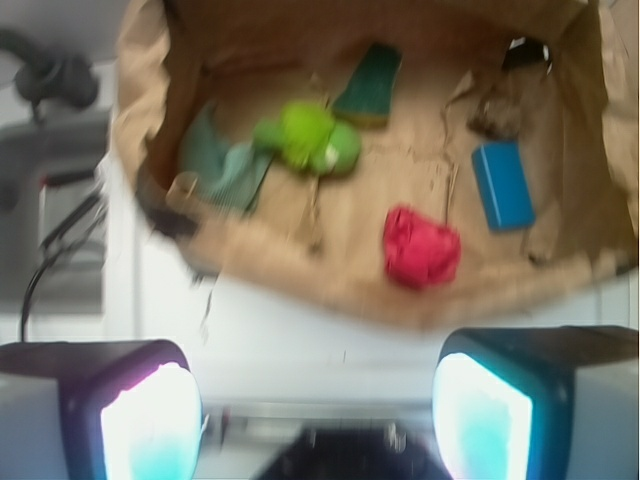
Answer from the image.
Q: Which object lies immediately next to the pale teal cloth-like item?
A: The bright green toy
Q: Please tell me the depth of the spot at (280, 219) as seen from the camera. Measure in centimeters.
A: The range from the camera to the spot at (280, 219) is 24.8 cm.
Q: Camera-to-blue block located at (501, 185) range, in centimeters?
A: Seen from the camera, the blue block located at (501, 185) lies at a depth of 22.8 cm.
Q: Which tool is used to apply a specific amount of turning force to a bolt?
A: A torque wrench
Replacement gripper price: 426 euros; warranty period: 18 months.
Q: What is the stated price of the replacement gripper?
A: 426 euros
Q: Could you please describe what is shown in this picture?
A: The picture shows an open brown cardboard or paper-lined container holding several small colourful objects, including a green toy, a blue block and a crumpled red item, with two glowing gripper fingers in the foreground.
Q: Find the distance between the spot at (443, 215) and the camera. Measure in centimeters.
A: The distance from the camera to the spot at (443, 215) is 24.1 cm.
